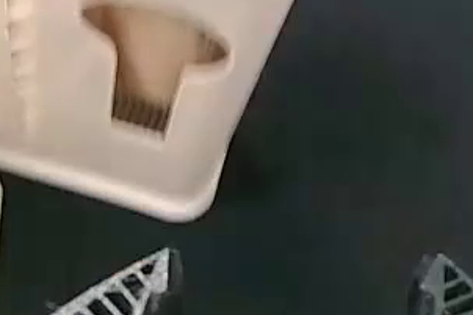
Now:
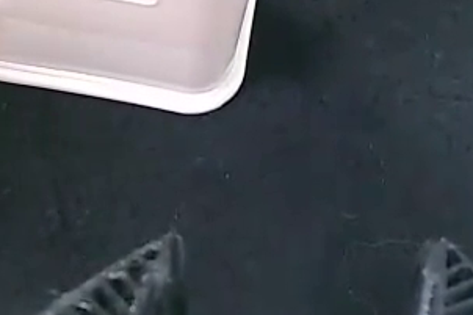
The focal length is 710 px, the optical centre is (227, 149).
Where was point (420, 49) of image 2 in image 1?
[345, 192]
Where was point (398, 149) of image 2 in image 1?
[321, 264]
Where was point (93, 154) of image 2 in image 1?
[98, 237]
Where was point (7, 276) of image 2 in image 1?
out of view
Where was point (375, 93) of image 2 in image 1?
[309, 220]
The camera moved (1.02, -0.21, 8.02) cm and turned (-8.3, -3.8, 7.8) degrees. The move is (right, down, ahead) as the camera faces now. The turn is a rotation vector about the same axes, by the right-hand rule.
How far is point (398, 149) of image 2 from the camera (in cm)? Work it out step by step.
In image 1: (321, 264)
Lens distortion: small
Corrected for the turn = (321, 264) rotated by (8.3, 3.8, -7.8) degrees = (376, 144)
Shift in x = 376 − 398 = -22 px
Pixels from centre = 376 − 227 = 149 px
Depth = (focal length × move right − pixels from centre × move ahead) / shift = (710 × 1.02 − 149 × 8.02) / (-22) = (724.2 − 1194.98) / (-22) = -470.78 / (-22) = 21.4 cm
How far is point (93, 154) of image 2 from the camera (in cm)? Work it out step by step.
In image 1: (98, 237)
Lens distortion: small
Corrected for the turn = (98, 237) rotated by (8.3, 3.8, -7.8) degrees = (153, 147)
Shift in x = 153 − 93 = 60 px
Pixels from centre = 153 − 227 = -74 px
Depth = (focal length × move right − pixels from centre × move ahead) / shift = (710 × 1.02 − (-74) × 8.02) / 60 = (724.2 − (-593.48)) / 60 = 1317.68 / 60 = 22.0 cm
